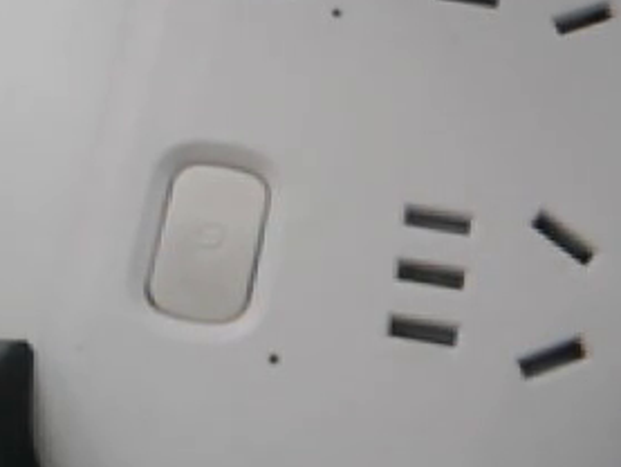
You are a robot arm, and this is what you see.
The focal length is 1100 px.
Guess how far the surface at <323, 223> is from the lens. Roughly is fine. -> approx. 5 in
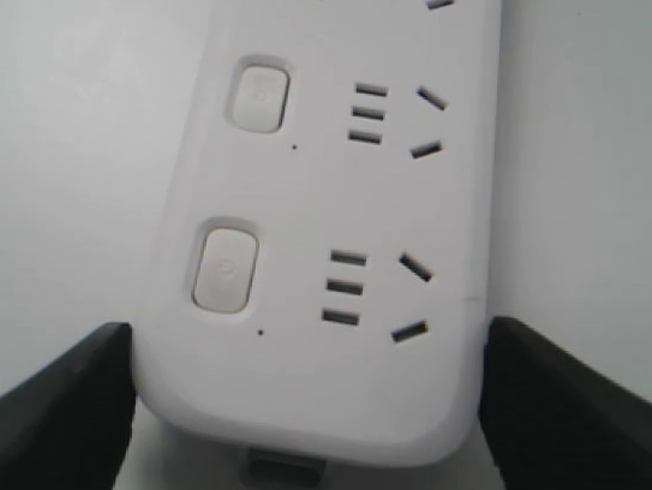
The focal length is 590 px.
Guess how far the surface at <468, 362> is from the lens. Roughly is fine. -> approx. 4 in
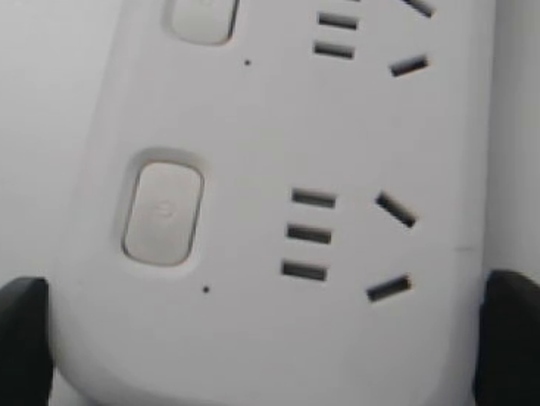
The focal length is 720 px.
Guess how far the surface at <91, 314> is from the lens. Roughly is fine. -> approx. 4 in
